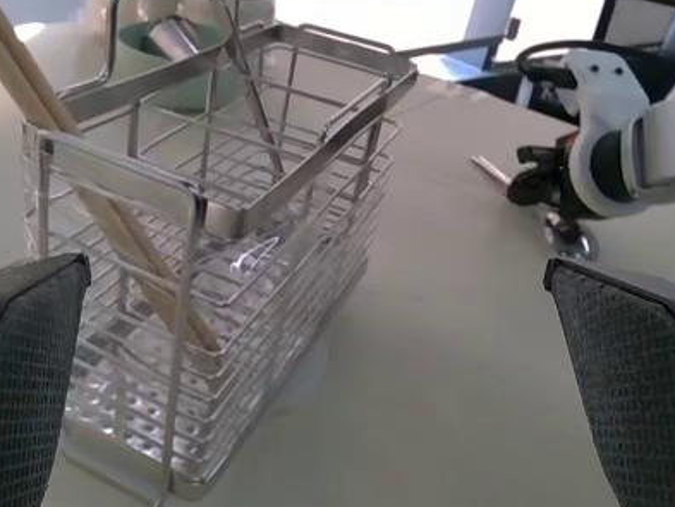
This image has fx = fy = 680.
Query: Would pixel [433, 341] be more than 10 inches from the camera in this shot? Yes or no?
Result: Yes
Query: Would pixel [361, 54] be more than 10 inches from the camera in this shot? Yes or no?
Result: Yes
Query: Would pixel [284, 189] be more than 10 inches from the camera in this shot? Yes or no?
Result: No
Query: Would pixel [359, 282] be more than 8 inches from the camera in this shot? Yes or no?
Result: Yes
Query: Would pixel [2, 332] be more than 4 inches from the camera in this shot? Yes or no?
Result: No
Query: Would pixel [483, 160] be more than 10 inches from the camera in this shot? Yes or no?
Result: Yes
